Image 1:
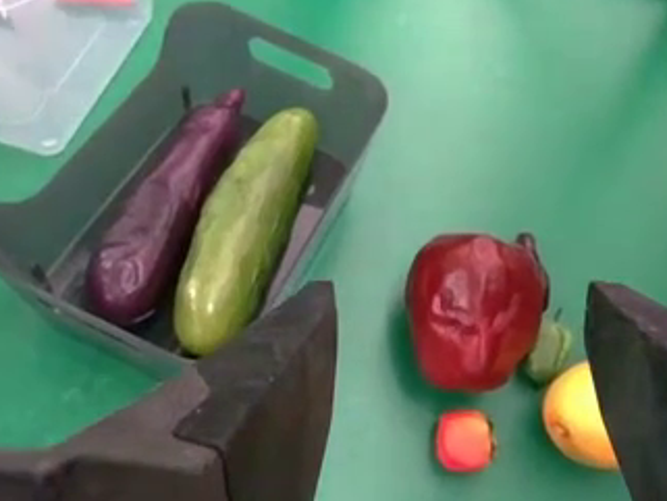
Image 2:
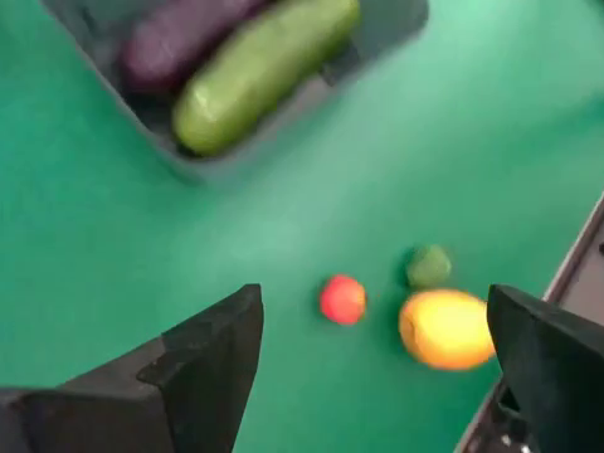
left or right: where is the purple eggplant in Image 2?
left
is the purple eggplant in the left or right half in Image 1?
left
